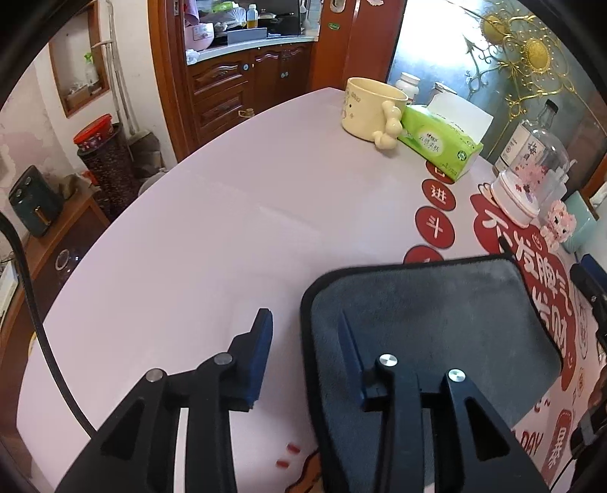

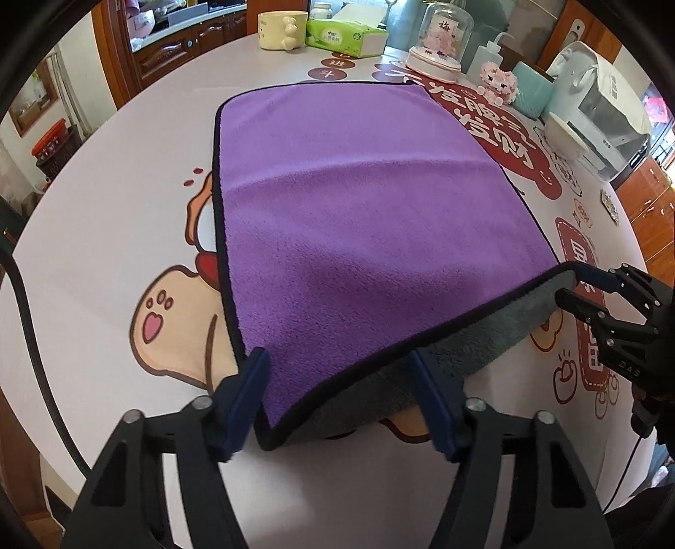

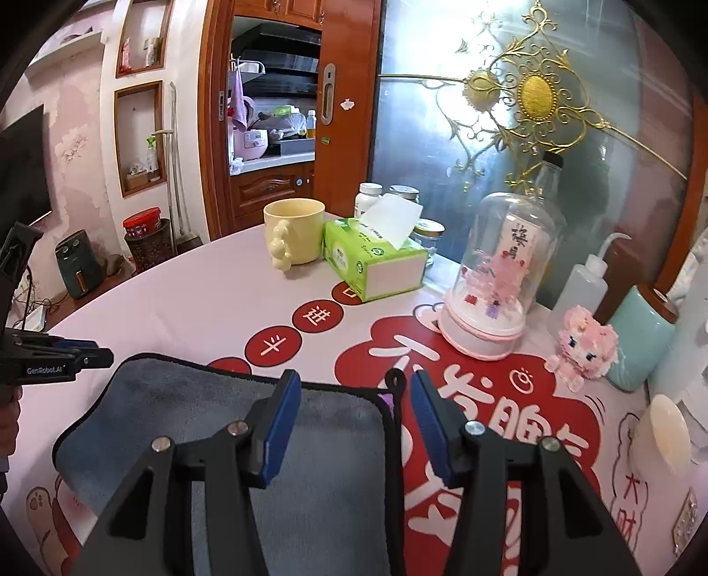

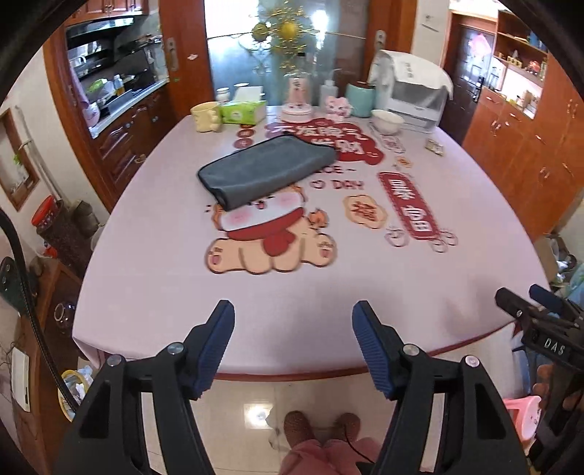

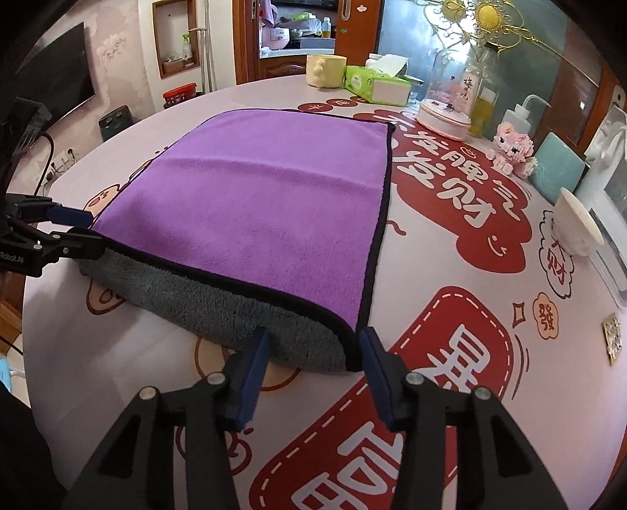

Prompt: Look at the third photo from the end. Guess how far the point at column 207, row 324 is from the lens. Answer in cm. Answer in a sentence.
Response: The point at column 207, row 324 lies at roughly 29.2 centimeters from the camera.

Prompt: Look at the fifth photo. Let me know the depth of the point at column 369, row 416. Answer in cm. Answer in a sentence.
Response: The camera is separated from the point at column 369, row 416 by 11.5 centimeters.

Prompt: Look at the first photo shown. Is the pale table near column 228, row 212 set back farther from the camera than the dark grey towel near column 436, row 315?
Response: yes

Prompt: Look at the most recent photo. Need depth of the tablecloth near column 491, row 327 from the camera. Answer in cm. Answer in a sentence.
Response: The depth at the tablecloth near column 491, row 327 is 14.6 centimeters.

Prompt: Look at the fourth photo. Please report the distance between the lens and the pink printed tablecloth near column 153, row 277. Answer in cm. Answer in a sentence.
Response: The z-distance from the camera to the pink printed tablecloth near column 153, row 277 is 32.2 centimeters.

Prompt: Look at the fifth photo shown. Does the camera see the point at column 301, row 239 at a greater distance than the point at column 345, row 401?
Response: yes

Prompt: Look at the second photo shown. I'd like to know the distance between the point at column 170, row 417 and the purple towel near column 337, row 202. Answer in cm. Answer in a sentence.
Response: The distance of the point at column 170, row 417 from the purple towel near column 337, row 202 is about 15.7 centimeters.

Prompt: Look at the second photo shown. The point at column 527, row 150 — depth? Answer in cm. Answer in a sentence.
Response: In camera coordinates, the point at column 527, row 150 has a depth of 28.8 centimeters.

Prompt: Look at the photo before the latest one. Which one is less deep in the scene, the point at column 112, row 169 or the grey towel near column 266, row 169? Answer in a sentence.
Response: In the depth comparison of the point at column 112, row 169 and the grey towel near column 266, row 169, the closer one is the grey towel near column 266, row 169.

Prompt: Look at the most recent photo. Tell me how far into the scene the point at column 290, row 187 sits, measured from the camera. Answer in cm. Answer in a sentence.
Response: The distance from the camera to the point at column 290, row 187 is 20.8 centimeters.

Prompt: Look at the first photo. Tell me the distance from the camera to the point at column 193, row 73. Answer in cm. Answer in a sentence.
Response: Along the camera's viewing axis, the point at column 193, row 73 is 73.1 centimeters out.

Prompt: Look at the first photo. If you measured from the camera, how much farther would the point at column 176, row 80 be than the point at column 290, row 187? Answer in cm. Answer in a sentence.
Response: Subtracting the depth of the point at column 290, row 187 from that of the point at column 176, row 80 gives 40.0 centimeters.

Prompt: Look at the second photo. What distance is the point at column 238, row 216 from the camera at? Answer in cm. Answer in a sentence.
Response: The point at column 238, row 216 sits 15.9 centimeters from the camera.

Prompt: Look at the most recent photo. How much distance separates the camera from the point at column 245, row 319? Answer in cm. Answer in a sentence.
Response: The camera sees the point at column 245, row 319 at a depth of 12.6 centimeters.

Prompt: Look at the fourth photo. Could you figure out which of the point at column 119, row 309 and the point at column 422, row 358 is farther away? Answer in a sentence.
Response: Of the point at column 119, row 309 and the point at column 422, row 358, the more remote from the camera is the point at column 119, row 309.

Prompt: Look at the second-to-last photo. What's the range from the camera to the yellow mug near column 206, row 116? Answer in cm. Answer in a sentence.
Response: From the lens, the yellow mug near column 206, row 116 is about 56.8 centimeters away.

